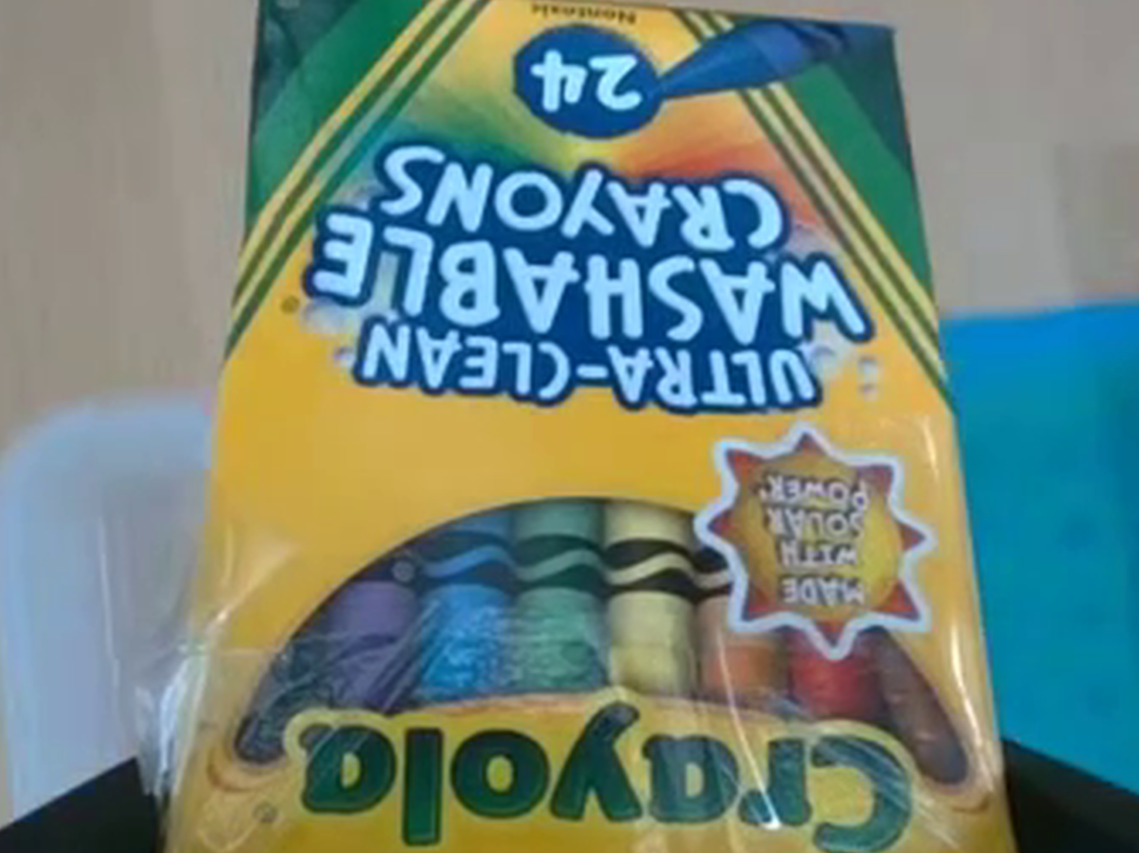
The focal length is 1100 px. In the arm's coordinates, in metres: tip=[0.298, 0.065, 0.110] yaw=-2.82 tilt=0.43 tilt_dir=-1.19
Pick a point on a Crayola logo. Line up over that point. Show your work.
Crayola logo: at (579, 779)
Where the gripper would land: (574, 778)
Gap right in the picture ≈ -0.001 m
Gap up in the picture ≈ 0.001 m
Picture right, in the arm's axes = (cos(yaw), sin(yaw)) = (cos(-2.82), sin(-2.82)) = (-0.949, -0.316)
Picture up, in the arm's axes = (-sin(yaw), cos(yaw)) = (0.316, -0.949)
Move = gap right × picture right + gap up × picture up = -0.001 × (-0.949, -0.316) + 0.001 × (0.316, -0.949) = (0.001, -0.001) m
Goal = tip + move = (0.298, 0.065) + (0.001, -0.001) = (0.299, 0.064) m
Distance to move = √(0.001² + (-0.001)²) = 0.001 m
Lined up to begin with (within 0.02 m)? 0.001 < 0.02, so yes
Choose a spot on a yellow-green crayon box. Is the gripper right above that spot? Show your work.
Yellow-green crayon box: at (579, 491)
Where the gripper would land: (574, 778)
Gap right in the picture ≈ -0.001 m
Gap up in the picture ≈ 0.027 m
Picture right, in the arm's axes = (cos(yaw), sin(yaw)) = (cos(-2.82), sin(-2.82)) = (-0.949, -0.316)
Picture up, in the arm's axes = (-sin(yaw), cos(yaw)) = (0.316, -0.949)
Move = gap right × picture right + gap up × picture up = -0.001 × (-0.949, -0.316) + 0.027 × (0.316, -0.949) = (0.009, -0.025) m
Goal = tip + move = (0.298, 0.065) + (0.009, -0.025) = (0.307, 0.040) m
Distance to move = √(0.009² + (-0.025)²) = 0.027 m
Lined up (within 0.02 m)? 0.027 ≥ 0.02, so no
